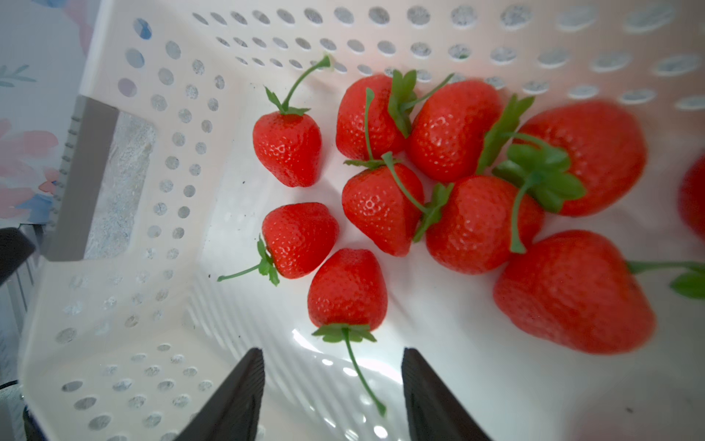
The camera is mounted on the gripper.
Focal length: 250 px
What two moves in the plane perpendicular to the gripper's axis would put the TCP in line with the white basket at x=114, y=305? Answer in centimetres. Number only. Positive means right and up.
(-14.0, -2.5)
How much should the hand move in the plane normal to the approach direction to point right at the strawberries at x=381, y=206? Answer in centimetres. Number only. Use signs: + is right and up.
(1.9, 4.4)
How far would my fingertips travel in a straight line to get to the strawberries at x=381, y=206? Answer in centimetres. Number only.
6.2
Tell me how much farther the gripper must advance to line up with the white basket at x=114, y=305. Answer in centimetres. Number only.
5.2
